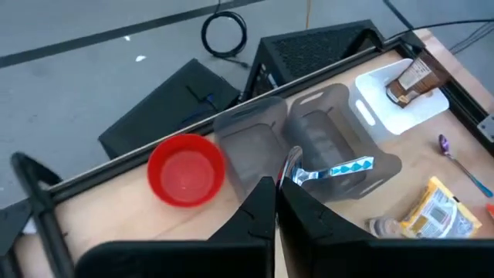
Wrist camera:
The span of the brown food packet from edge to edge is 0.066 m.
